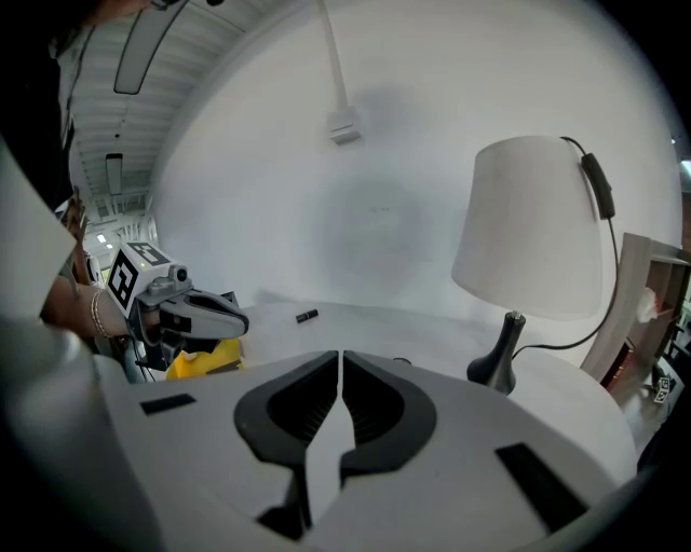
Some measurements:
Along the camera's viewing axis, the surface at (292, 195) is 54.7 cm out.
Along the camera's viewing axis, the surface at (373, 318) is 48.3 cm out.
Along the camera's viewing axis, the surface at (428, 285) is 45.3 cm out.
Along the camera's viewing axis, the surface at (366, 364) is 8.9 cm out.
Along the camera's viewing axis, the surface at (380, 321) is 46.3 cm out.
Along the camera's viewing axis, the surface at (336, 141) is 41.9 cm out.
